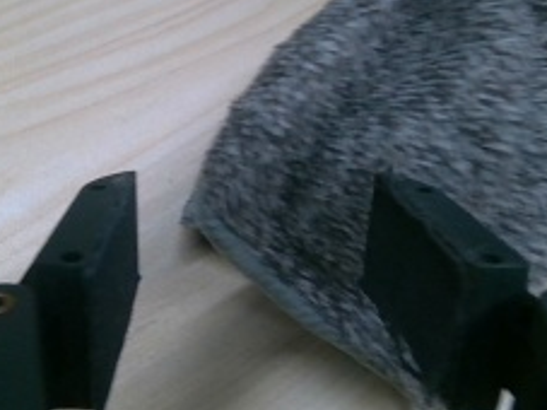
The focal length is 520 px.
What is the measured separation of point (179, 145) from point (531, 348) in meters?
0.117

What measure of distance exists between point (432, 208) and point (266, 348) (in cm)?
6.8

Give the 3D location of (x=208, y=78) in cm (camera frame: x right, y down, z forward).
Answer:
(-2.3, -4.4, 18.1)

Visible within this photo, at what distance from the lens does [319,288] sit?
0.123 meters

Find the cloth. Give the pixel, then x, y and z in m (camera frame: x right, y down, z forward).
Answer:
(483, 80), at (0.056, -0.034, 0.149)

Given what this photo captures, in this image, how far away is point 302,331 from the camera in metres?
0.145

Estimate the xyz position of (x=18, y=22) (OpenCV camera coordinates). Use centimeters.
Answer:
(-9.1, -6.5, 17.4)

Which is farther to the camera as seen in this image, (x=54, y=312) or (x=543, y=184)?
(x=543, y=184)

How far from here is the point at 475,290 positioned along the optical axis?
7.5 centimetres

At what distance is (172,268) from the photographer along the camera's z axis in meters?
0.145

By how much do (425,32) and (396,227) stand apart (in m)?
0.085

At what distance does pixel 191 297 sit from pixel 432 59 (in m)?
0.094

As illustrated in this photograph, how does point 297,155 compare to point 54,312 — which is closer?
point 54,312

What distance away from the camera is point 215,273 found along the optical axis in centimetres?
14.7

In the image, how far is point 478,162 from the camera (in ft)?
0.440

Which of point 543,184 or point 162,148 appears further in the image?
point 162,148

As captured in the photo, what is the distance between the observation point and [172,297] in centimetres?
14.1

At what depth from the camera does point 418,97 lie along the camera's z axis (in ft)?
0.483
